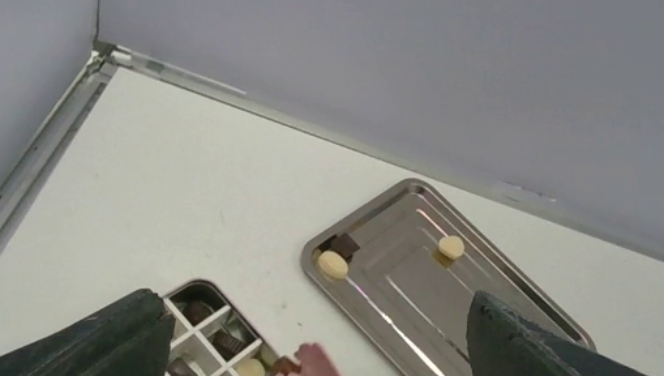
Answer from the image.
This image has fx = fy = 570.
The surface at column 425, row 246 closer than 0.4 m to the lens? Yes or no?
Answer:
no
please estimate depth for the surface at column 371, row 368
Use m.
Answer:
around 0.602 m
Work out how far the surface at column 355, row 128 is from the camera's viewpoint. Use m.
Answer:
around 0.841 m
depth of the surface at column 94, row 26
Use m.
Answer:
around 0.775 m
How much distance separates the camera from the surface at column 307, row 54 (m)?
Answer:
around 0.768 m
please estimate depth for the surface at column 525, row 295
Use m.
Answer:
around 0.749 m
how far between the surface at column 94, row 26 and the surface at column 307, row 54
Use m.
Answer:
around 0.289 m
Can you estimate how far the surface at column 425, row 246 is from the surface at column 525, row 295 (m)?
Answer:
around 0.151 m
